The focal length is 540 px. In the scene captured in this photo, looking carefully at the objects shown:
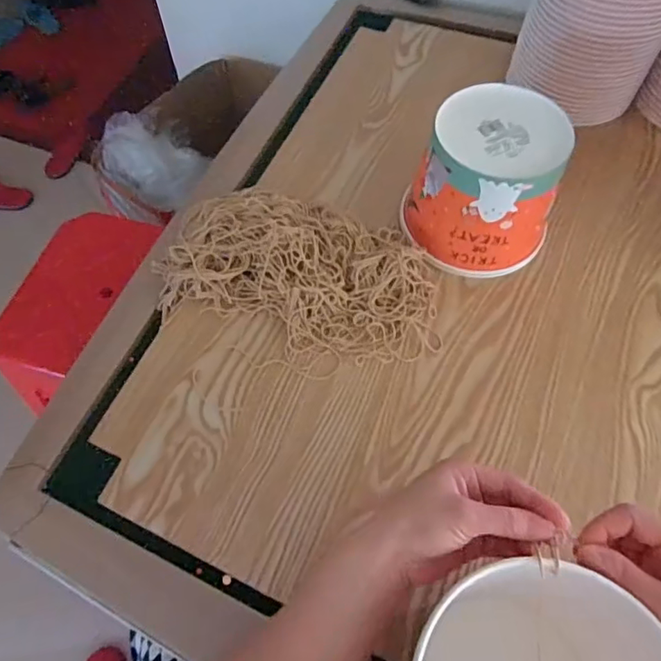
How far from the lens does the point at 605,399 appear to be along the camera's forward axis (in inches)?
21.53

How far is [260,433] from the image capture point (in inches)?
20.82

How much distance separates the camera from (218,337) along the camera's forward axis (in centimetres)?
57.0

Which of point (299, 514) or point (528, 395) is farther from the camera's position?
point (528, 395)

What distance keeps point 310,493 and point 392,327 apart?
0.18 meters

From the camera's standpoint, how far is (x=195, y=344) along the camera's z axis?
56.7 cm

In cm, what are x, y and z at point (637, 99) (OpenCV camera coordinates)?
(39.9, -30.3, 70.4)

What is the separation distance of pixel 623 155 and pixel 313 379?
49.5 cm

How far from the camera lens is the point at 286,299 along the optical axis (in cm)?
56.5

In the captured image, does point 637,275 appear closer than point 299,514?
No

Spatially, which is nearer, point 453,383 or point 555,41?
point 453,383

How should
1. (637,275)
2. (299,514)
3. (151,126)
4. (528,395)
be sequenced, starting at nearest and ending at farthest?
(299,514) < (528,395) < (637,275) < (151,126)

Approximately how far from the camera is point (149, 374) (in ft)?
1.81

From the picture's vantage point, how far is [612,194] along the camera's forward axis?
660 mm

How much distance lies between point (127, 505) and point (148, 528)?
31 mm

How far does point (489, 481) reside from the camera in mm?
392

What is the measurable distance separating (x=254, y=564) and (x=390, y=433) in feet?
0.55

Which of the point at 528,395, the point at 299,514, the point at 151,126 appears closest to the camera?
the point at 299,514

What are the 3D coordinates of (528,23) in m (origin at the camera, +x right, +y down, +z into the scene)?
(0.253, -0.394, 0.674)

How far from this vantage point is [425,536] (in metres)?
0.36

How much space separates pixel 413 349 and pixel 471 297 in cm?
9.4

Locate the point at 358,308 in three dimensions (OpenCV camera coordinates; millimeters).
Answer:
(28, -24, 573)
